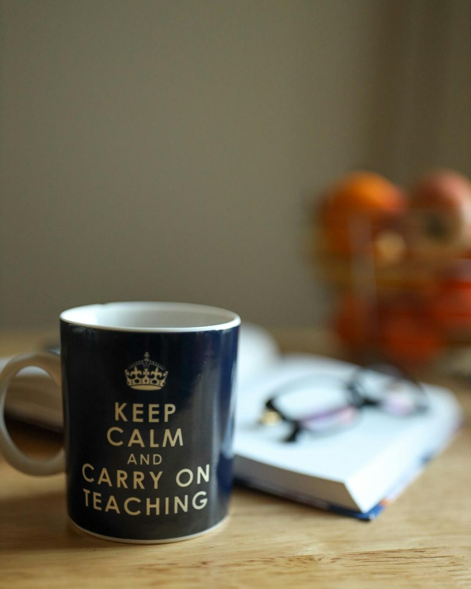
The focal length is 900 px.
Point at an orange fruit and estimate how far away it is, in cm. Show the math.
Location: (360, 211)
Edge pixels: (326, 242), (391, 182)
Apparent span = sqrt((391 - 326)^2 + (242 - 182)^2) = 88 px
Actual span ≈ 7.5 cm
Depth = focal length * actual span / apparent span = 900 * 7.5 / 88 = 76.7 cm
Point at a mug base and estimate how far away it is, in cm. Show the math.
Location: (149, 542)
Edge pixels: (74, 526), (227, 519)
Apparent span = sqrt((227 - 74)^2 + (526 - 519)^2) = 153 px
Actual span ≈ 7.6 cm
Depth = focal length * actual span / apparent span = 900 * 7.6 / 153 = 44.7 cm
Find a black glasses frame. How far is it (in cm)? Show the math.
Location: (350, 393)
Edge pixels: (262, 413), (419, 383)
Apparent span = sqrt((419 - 262)^2 + (413 - 383)^2) = 160 px
Actual span ≈ 11.1 cm
Depth = focal length * actual span / apparent span = 900 * 11.1 / 160 = 62.4 cm
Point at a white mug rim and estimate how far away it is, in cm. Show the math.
Location: (153, 306)
Edge pixels: (59, 315), (239, 319)
Apparent span = sqrt((239 - 59)^2 + (319 - 315)^2) = 180 px
Actual span ≈ 9.8 cm
Depth = focal length * actual span / apparent span = 900 * 9.8 / 180 = 49.0 cm
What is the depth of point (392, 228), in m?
0.769
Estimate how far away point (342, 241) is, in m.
0.781
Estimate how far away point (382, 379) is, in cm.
68.5
